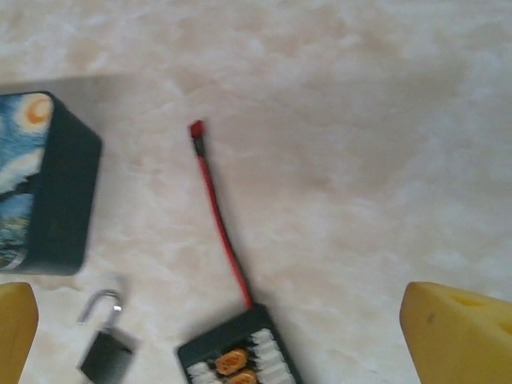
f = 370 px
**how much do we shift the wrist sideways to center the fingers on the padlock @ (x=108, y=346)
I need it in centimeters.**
7.7 centimeters left.

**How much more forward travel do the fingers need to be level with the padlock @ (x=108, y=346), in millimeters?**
Around 111 millimeters.

